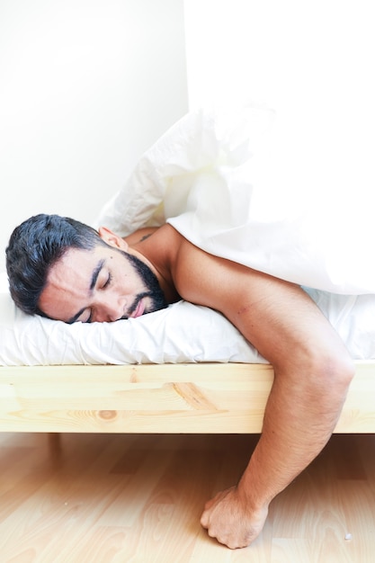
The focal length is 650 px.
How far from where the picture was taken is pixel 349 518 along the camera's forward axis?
123cm

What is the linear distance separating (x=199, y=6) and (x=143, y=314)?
1431 mm

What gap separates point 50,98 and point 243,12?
854 mm

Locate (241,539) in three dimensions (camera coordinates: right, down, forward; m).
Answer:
(0.10, 0.46, 1.15)

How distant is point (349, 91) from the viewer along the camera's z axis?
7.36ft

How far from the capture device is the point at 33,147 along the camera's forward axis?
270cm

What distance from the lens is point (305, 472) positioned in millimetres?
1492

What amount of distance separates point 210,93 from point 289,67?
29 cm

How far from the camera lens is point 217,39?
7.68ft

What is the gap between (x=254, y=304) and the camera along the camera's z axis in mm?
1159

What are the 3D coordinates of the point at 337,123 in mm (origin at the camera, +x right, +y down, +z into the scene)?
(307, -323, 1324)

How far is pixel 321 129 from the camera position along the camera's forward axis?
1.32 metres

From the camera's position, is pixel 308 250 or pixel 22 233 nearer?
pixel 308 250

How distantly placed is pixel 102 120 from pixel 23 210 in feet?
1.70

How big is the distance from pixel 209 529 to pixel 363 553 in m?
0.27

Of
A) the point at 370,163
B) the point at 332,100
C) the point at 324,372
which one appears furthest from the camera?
the point at 332,100

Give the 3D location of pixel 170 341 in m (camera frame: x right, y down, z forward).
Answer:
(-0.03, 0.11, 1.23)

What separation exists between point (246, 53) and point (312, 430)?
1632mm

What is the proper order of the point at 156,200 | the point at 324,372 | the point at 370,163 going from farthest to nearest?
the point at 156,200 > the point at 370,163 > the point at 324,372

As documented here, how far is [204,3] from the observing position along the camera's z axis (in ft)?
7.64

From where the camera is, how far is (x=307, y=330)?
1.10m

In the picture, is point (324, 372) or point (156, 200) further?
point (156, 200)
